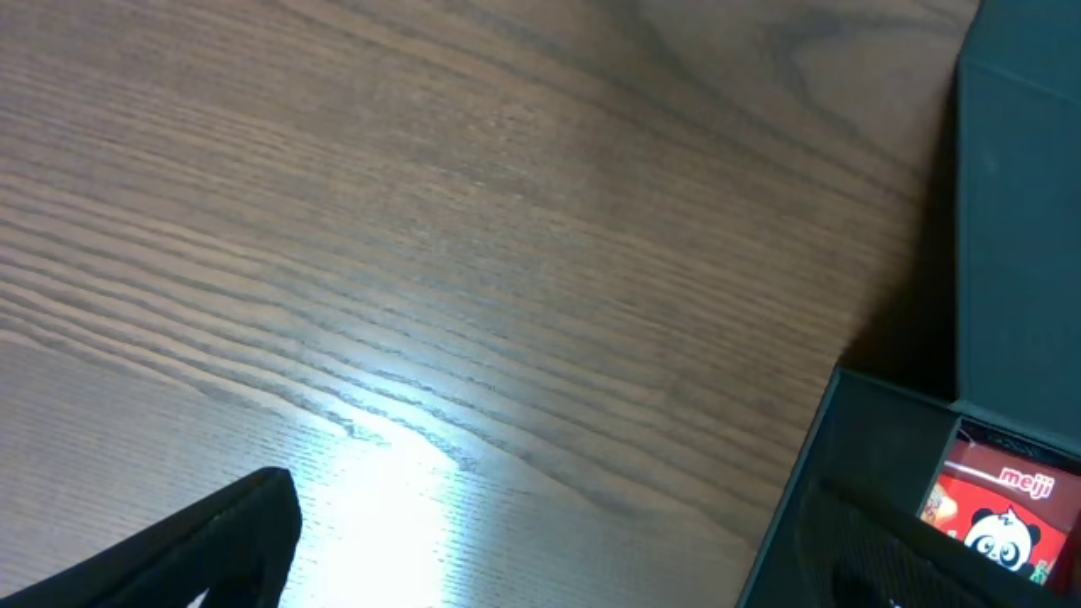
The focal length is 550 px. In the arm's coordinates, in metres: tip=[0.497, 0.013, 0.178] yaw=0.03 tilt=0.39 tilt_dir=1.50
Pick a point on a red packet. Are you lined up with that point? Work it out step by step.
Red packet: pixel (1004, 500)
Spot straight below the gripper: (527, 347)
Error right in the picture ≈ 0.190 m
Error up in the picture ≈ -0.052 m
Picture right, in the arm's axes = (cos(yaw), sin(yaw)) = (cos(0.03), sin(0.03)) = (1.000, 0.030)
Picture up, in the arm's axes = (-sin(yaw), cos(yaw)) = (-0.030, 1.000)
Move = error right × picture right + error up × picture up = 0.190 × (1.000, 0.030) + (-0.052) × (-0.030, 1.000) = (0.192, -0.046) m
Goal = tip + move = (0.497, 0.013) + (0.192, -0.046) = (0.689, -0.033) m
Distance to move = √(0.192² + (-0.046)²) = 0.197 m
Lined up (within 0.02 m)? 0.197 ≥ 0.02, so no
